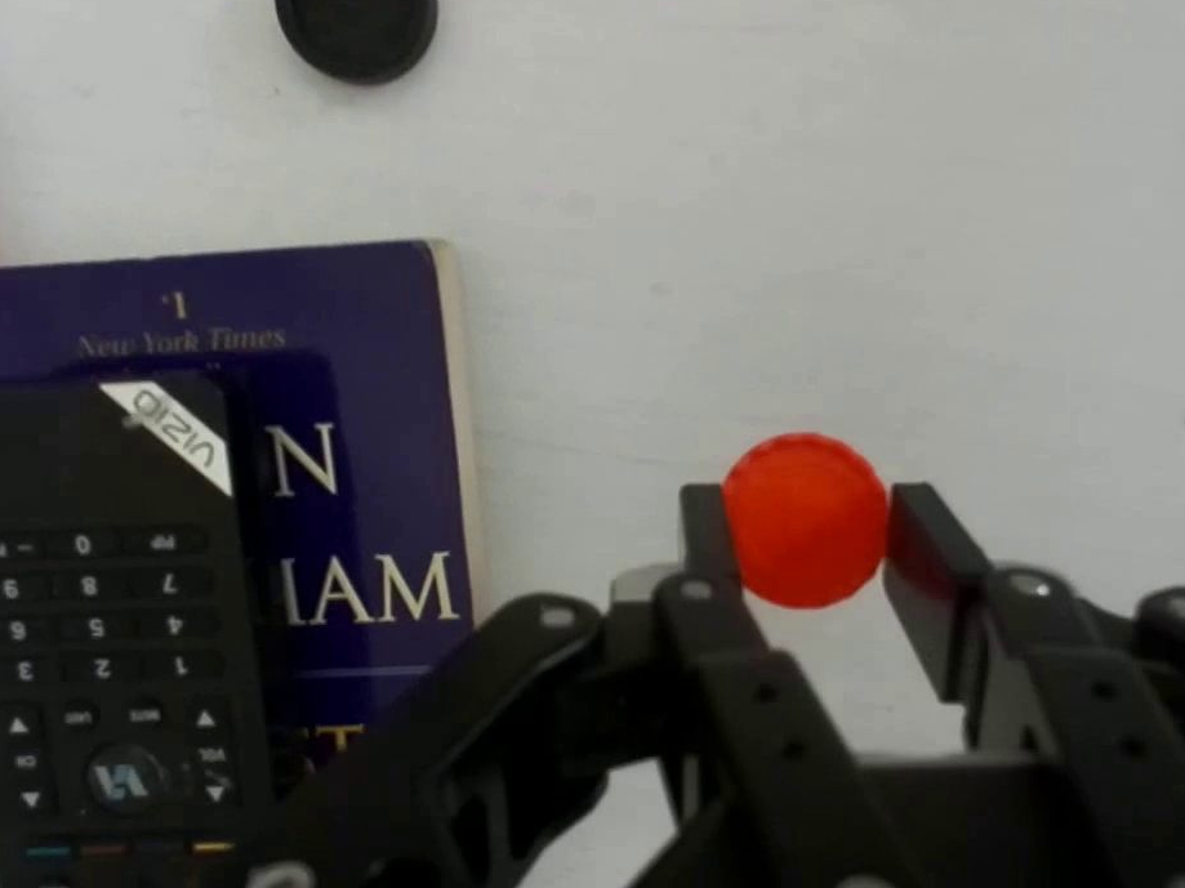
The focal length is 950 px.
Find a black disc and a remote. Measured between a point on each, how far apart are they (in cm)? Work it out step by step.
Black disc: at (356, 18), depth: about 19.3 cm
Remote: at (90, 617), depth: about 16.2 cm
Gap across the image: about 12.2 cm
Depth gap = 19.3 - 16.2 = 3.1 cm
Straight-line distance = sqrt(gap across the image^2 + depth gap^2) = sqrt(12.2^2 + 3.1^2) = 12.6 cm
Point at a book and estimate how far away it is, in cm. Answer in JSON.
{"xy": [378, 516], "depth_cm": 18.3}
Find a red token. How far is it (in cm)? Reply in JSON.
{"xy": [801, 507], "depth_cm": 15.7}
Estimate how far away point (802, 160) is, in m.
0.197
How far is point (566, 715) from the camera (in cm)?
11.5
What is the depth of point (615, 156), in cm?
19.9
